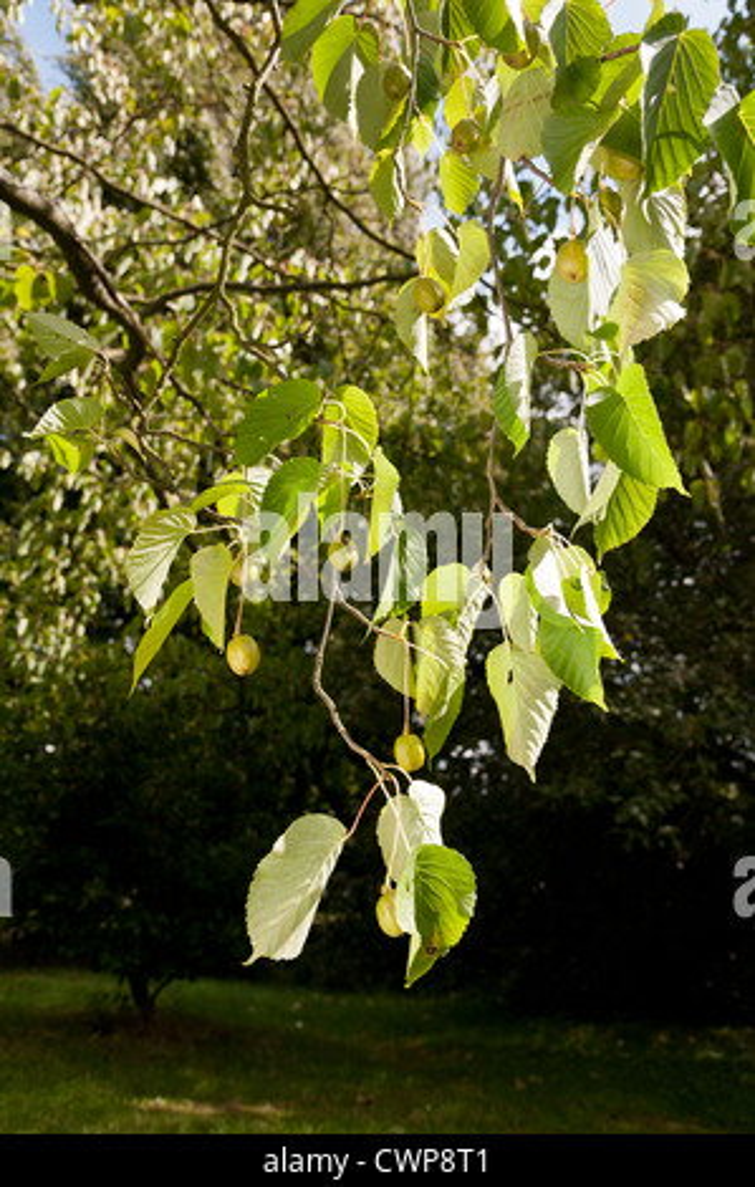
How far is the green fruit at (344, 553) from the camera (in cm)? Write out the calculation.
Edges: (334, 542), (350, 570)
True size ≈ 2.2 cm
Apparent size = √((350 − 334)² + (570 − 542)²) = 32 px
Focal length ≈ 1140 px
Distance from the camera = focal length × true size ÷ apparent size = 1140 × 2.2 ÷ 32 = 78.4 cm
